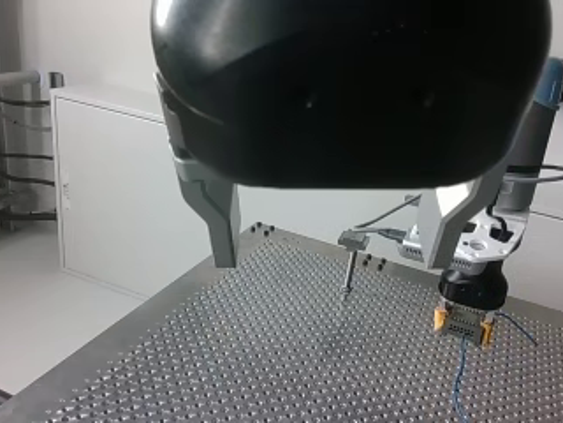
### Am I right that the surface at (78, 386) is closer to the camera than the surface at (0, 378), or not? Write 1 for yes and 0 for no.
1

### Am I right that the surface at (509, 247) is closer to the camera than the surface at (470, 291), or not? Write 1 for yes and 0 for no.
1

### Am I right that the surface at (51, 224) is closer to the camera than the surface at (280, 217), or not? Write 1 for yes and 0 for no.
0

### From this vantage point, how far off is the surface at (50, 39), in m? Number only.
2.00

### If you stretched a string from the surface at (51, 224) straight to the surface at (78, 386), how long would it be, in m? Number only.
1.99

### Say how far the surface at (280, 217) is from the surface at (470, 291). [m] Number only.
1.09

